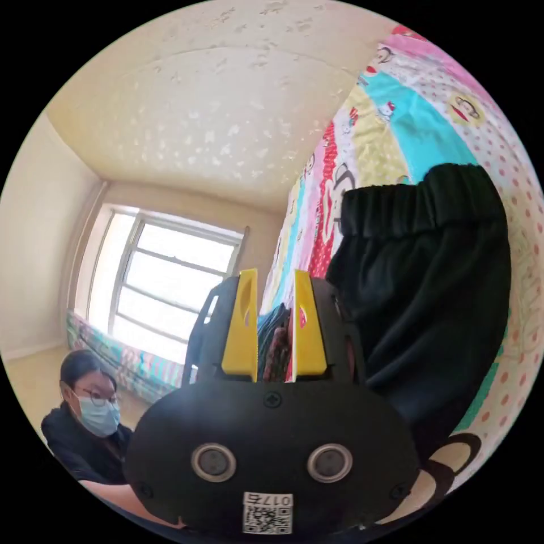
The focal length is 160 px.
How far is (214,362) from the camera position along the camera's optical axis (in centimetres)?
6.1

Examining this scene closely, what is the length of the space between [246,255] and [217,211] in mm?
468

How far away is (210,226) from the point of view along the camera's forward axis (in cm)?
123.5

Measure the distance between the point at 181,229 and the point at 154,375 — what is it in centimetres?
134.1

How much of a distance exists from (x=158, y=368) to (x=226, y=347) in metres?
1.477

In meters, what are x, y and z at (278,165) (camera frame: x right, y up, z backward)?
(0.034, 0.615, -0.740)

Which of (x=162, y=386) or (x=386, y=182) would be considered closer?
(x=386, y=182)

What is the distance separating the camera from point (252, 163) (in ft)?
2.511

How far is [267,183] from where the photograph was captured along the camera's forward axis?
3.030 ft

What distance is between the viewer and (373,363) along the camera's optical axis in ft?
0.436

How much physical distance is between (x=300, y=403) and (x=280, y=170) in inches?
38.65

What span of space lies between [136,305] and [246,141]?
1.650 metres

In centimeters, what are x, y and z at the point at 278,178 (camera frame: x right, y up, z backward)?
(3.8, 60.0, -85.3)

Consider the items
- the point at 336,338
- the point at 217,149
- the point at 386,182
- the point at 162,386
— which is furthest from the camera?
the point at 162,386

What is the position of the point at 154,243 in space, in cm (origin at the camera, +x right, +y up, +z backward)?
(-118.6, 34.3, -131.8)

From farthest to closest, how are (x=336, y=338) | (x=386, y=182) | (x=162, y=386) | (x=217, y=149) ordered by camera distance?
1. (x=162, y=386)
2. (x=217, y=149)
3. (x=386, y=182)
4. (x=336, y=338)

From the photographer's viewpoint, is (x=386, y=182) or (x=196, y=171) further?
(x=196, y=171)

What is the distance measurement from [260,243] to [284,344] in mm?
1001

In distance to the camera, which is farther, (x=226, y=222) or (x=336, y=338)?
(x=226, y=222)

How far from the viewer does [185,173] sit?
93.8 centimetres

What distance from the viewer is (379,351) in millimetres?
130

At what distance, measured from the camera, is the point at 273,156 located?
68.3 centimetres

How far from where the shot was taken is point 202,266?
1367mm
